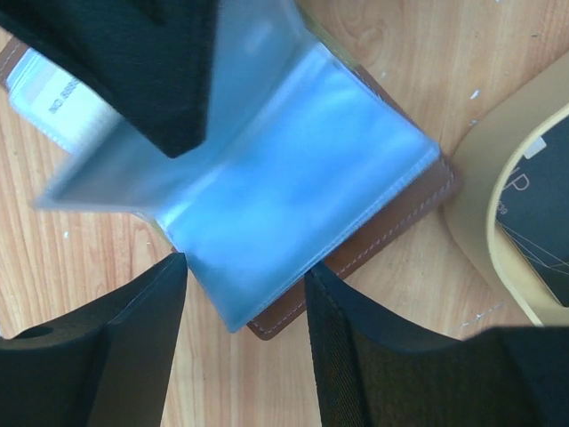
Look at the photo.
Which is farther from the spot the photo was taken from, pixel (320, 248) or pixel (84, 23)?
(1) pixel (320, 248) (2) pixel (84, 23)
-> 1
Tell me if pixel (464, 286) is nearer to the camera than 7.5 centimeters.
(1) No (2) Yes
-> 1
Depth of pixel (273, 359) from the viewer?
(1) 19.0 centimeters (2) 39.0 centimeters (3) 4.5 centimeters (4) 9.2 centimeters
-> 1
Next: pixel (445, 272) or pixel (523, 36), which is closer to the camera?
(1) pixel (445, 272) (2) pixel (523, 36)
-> 2
